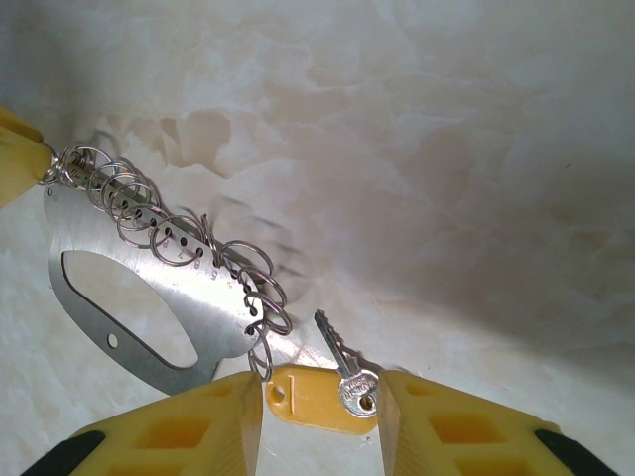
Input: Which side of the small key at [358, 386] are the jaws on in the picture, left or right?
Output: left
Input: Should the gripper be moved down or up in the picture so that it moves toward the yellow tag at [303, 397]?
Output: down
